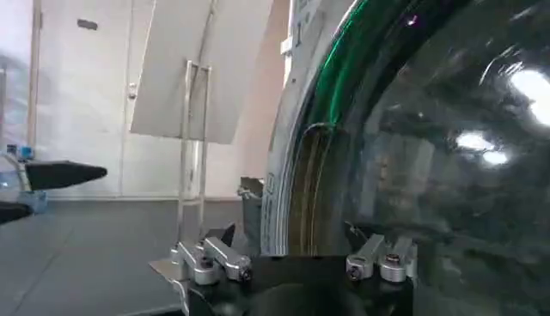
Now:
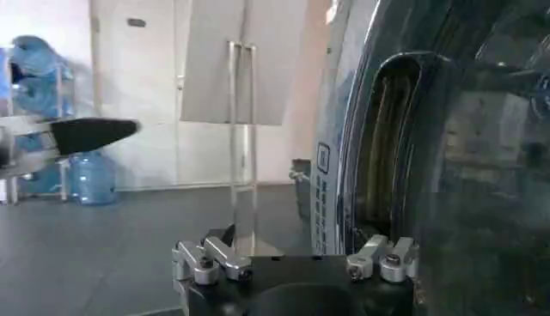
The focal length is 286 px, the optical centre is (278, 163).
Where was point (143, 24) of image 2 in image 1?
[95, 27]
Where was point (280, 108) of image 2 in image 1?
[232, 127]
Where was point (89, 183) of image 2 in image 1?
[13, 190]
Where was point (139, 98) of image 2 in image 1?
[84, 102]
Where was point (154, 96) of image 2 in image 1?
[101, 102]
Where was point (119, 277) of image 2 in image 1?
[46, 293]
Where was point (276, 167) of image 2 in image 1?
[223, 184]
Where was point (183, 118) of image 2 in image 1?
[133, 130]
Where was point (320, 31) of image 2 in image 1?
[275, 57]
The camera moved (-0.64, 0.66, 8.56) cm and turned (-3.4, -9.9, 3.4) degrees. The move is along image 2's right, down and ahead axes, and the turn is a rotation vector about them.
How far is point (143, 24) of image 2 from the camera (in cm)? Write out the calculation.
In image 1: (95, 27)
Lens distortion: small
Corrected for the turn = (95, 27) rotated by (3.4, 9.9, -3.4) degrees = (147, 28)
Parallax in x = 147 - 143 = 4 px, too small to triangulate
Estimated depth ≈ 278.1 cm
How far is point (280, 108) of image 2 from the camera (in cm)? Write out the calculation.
In image 1: (232, 127)
Lens distortion: small
Corrected for the turn = (232, 127) rotated by (3.4, 9.9, -3.4) degrees = (279, 112)
Parallax in y = 112 - 108 = 4 px, too small to triangulate
Estimated depth ≈ 160.4 cm
